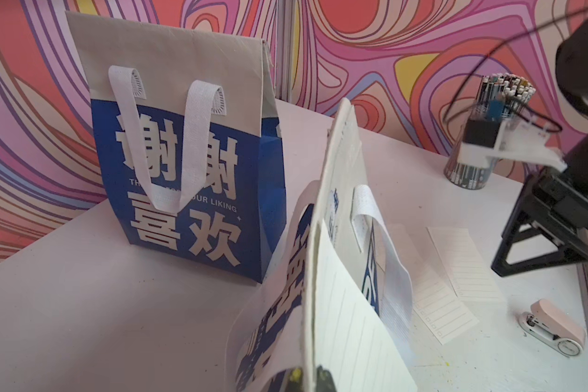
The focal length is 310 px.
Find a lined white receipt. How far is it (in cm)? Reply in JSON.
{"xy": [355, 350], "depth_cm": 12.5}
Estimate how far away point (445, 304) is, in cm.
42.2
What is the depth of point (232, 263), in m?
0.39
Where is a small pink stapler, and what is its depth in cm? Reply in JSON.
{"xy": [544, 323], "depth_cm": 39.0}
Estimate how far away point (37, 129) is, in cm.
41.7
